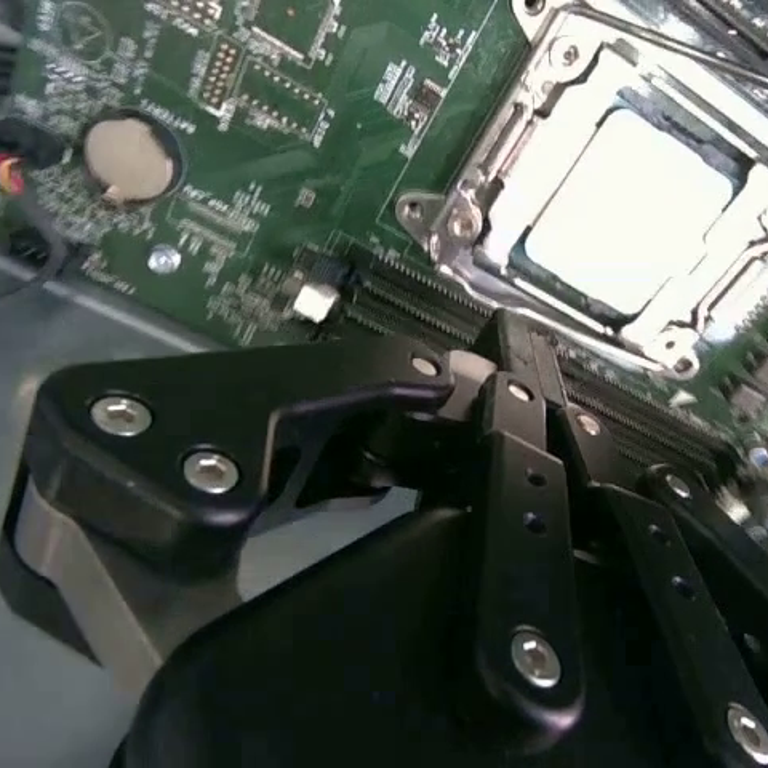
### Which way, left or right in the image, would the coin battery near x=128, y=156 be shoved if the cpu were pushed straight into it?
Left

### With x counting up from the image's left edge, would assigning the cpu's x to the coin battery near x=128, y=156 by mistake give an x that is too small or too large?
Too large

